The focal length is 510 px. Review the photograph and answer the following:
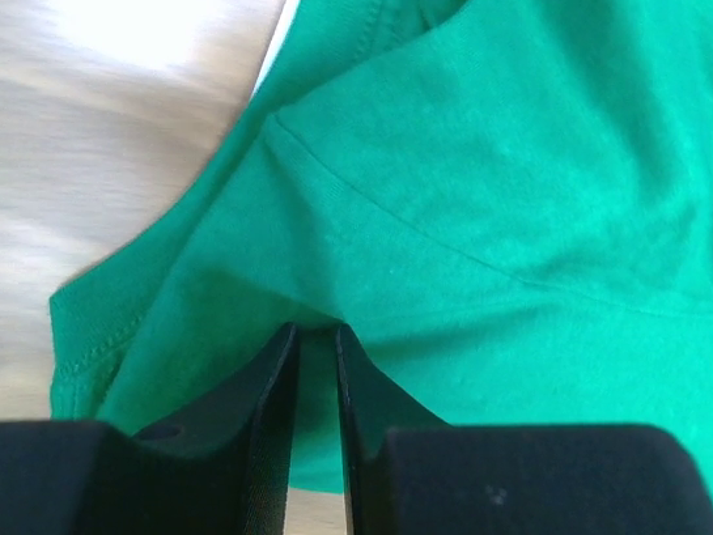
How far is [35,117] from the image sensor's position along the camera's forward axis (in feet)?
0.39

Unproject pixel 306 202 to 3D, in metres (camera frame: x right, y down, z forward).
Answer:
(-0.013, -0.017, 0.136)

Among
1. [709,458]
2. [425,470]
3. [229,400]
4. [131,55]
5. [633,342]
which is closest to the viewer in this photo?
[425,470]

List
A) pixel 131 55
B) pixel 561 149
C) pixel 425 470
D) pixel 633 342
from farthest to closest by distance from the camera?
pixel 633 342 → pixel 561 149 → pixel 131 55 → pixel 425 470

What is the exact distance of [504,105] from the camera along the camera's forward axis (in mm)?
141

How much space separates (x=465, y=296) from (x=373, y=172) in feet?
0.15

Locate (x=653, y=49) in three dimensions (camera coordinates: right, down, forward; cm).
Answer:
(8.1, -6.0, 14.3)

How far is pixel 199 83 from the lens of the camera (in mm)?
127

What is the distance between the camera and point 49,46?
0.12 m

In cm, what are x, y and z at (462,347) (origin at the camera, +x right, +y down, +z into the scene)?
(3.3, 2.5, 16.0)

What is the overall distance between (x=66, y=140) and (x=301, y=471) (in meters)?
0.12

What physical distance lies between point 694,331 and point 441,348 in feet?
0.30

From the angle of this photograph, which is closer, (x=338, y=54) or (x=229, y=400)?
(x=229, y=400)

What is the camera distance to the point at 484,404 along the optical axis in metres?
0.17

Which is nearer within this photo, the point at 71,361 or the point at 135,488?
the point at 135,488

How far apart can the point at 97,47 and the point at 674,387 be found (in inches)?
8.23

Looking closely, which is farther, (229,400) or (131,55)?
(131,55)

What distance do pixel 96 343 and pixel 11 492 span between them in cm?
11.8

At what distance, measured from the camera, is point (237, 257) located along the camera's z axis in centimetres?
13.6

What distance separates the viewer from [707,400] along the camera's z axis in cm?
19.0

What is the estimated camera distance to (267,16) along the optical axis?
0.13 meters

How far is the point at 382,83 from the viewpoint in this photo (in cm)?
13.4
